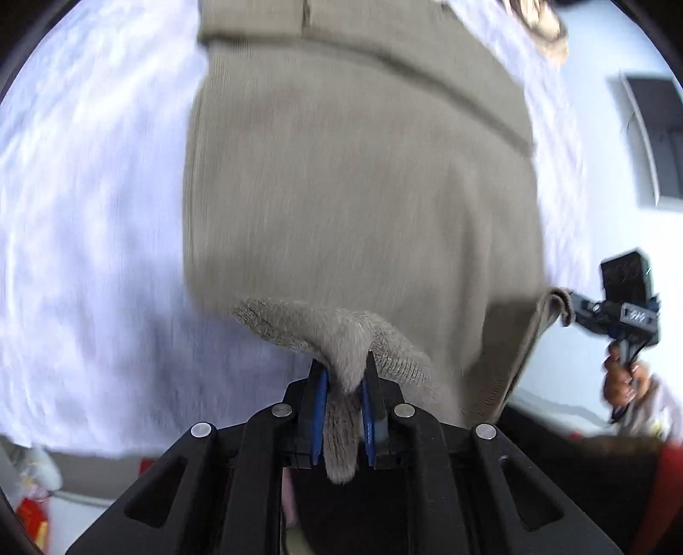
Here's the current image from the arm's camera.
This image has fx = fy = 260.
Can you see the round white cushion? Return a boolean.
False

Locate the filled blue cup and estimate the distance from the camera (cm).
Filled blue cup not visible.

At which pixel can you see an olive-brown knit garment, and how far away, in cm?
363,192, 19.4 cm

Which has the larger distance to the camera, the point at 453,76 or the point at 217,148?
The point at 453,76.

